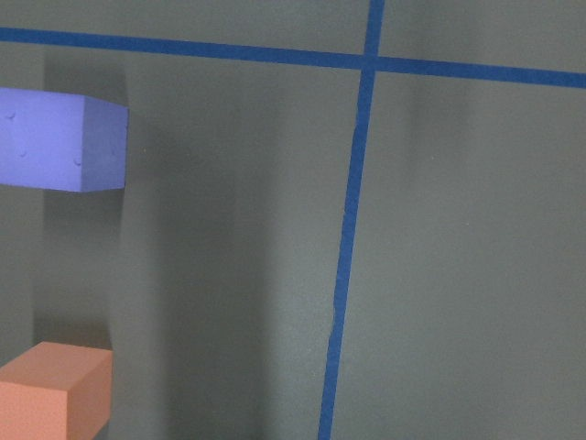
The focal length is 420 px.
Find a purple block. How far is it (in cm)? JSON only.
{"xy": [61, 139], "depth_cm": 26.2}
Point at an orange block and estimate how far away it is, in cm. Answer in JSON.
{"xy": [56, 387], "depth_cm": 28.6}
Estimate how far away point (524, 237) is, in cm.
30.9
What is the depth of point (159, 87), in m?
0.313
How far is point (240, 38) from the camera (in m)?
0.304
